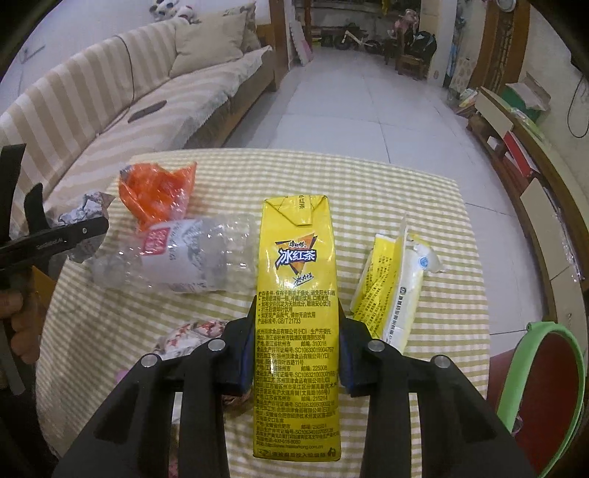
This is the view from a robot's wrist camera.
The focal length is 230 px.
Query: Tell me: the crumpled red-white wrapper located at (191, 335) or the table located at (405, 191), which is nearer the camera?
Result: The crumpled red-white wrapper.
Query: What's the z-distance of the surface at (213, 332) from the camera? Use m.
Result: 0.136m.
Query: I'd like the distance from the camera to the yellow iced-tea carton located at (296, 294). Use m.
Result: 0.096m.
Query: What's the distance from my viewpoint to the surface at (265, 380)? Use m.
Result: 0.081m.
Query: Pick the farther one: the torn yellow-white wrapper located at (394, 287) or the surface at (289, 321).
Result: The torn yellow-white wrapper located at (394, 287).
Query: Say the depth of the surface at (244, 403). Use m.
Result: 0.136m.
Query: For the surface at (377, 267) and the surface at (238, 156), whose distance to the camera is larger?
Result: The surface at (238, 156).
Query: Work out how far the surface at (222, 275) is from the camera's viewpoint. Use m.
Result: 0.155m.
